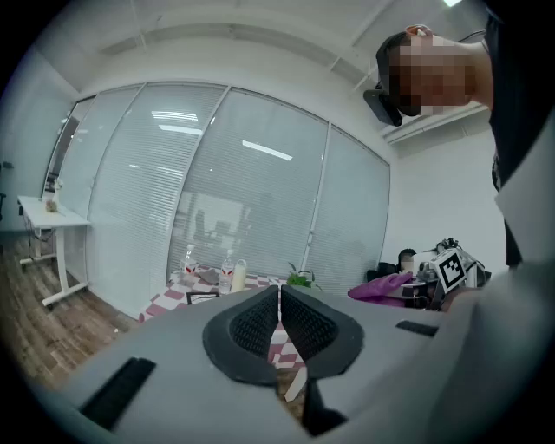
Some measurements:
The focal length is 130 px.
Compute the norm of the vector from the spot at pixel 360,296 to the cream container near 238,276. A rough figure will do.
Answer: I get 50 cm.
Tell me which of the spot at pixel 320,261 and the spot at pixel 360,296 is more distant from the lens.
Answer: The more distant is the spot at pixel 320,261.
How far is the spot at pixel 272,220 from where the picture was taken? A rough figure will do.
Answer: Depth: 105 cm.
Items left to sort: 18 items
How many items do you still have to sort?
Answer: I have 18 items left to sort.
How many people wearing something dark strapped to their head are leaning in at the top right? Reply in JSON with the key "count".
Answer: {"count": 1}
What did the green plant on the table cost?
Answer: I can't tell from the photo.
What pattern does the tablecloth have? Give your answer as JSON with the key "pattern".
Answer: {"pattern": "checkered"}
does the cream container near 238,276 sit further than 90 cm away from the lens
Answer: no
